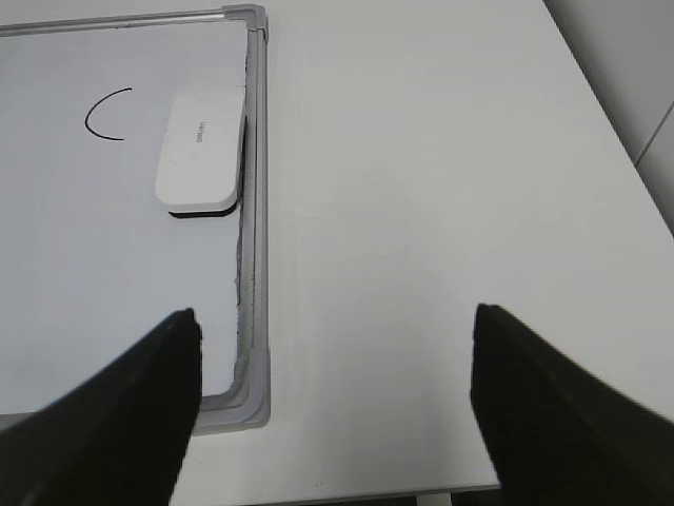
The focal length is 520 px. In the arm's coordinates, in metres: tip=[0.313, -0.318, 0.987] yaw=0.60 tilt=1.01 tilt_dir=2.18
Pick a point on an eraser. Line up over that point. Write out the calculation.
Eraser: at (200, 151)
Where the gripper would land: (335, 475)
Error right in the image ≈ -0.103 m
Error up in the image ≈ 0.233 m
Image right, in the arm's axes = (cos(yaw), sin(yaw)) = (cos(0.60), sin(0.60)) = (0.825, 0.565)
Image up, in the arm's axes = (-sin(yaw), cos(yaw)) = (-0.565, 0.825)
Move = error right × image right + error up × image up = -0.103 × (0.825, 0.565) + 0.233 × (-0.565, 0.825) = (-0.217, 0.134) m
Goal = tip + move = (0.313, -0.318) + (-0.217, 0.134) = (0.096, -0.184) m
Distance to move = √((-0.217)² + 0.134²) = 0.255 m
Already lined up (within 0.02 m)? 0.255 ≥ 0.02, so no
